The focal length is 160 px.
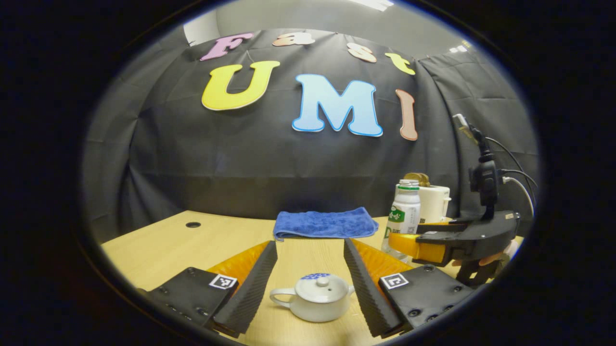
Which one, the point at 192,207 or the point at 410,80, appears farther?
the point at 410,80

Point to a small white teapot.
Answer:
(315, 301)

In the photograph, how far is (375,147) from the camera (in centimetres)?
60.2

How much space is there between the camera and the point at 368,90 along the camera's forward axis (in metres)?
0.590

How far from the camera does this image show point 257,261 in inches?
3.79

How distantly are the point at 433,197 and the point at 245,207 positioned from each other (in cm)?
70.5

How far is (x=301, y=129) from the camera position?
1.872 ft

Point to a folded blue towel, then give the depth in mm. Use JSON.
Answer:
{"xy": [325, 224], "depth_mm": 489}

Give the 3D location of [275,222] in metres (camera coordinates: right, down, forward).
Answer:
(-0.118, 0.195, 0.514)

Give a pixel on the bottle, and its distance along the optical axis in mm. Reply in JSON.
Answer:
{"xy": [403, 216], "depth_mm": 203}

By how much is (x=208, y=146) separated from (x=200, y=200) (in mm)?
263

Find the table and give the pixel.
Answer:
(159, 245)

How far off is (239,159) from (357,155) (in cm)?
46.8

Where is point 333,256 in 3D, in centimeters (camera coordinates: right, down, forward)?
(6.3, 23.5, 33.3)

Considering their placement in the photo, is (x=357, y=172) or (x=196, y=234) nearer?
(x=196, y=234)

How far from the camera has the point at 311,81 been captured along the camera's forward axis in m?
0.575

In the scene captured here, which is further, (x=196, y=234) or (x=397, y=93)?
(x=397, y=93)

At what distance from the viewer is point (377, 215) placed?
24.18 inches

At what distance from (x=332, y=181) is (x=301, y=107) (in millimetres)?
368

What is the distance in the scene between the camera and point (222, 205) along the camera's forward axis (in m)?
0.546

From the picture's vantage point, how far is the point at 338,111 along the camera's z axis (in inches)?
22.86
